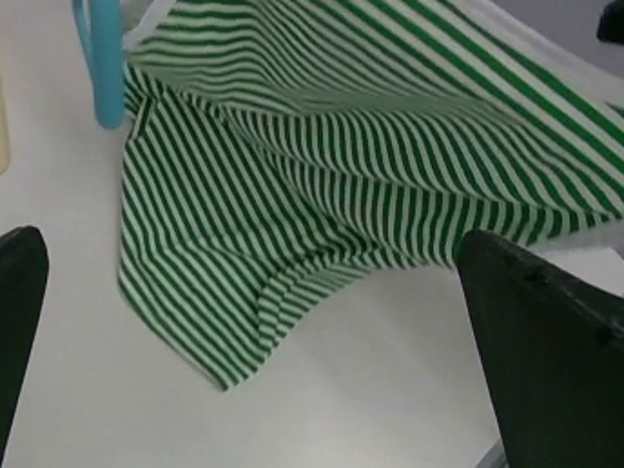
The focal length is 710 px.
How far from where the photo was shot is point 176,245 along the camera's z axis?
0.590 metres

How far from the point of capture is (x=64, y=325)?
1.781 feet

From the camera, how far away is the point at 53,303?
54.7 cm

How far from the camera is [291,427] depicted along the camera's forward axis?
567mm

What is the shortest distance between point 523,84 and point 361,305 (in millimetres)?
360

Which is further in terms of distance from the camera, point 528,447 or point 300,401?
point 300,401

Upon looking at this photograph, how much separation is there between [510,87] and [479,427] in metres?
0.391

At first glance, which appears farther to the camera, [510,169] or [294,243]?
[294,243]

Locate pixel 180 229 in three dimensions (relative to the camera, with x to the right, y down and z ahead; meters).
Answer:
(-0.111, -0.004, 0.592)

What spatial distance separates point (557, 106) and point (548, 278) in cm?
20.0

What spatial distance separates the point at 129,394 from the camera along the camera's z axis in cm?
53.7

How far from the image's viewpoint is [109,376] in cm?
53.8

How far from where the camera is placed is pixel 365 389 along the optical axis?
0.601m

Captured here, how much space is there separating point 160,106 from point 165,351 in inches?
8.12

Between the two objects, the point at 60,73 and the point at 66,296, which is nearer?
the point at 66,296

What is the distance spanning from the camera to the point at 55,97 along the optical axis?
628 millimetres

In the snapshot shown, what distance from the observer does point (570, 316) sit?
10.6cm

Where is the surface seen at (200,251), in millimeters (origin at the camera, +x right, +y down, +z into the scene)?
(-94, 14, 593)

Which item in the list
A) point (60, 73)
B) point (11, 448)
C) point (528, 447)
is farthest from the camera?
point (60, 73)

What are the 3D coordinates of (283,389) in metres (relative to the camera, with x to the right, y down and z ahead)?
(-0.023, 0.122, 0.578)

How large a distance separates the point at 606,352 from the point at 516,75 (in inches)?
8.83

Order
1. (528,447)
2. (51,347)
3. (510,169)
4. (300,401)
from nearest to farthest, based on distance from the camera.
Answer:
1. (528,447)
2. (510,169)
3. (51,347)
4. (300,401)

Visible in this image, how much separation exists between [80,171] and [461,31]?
406 millimetres
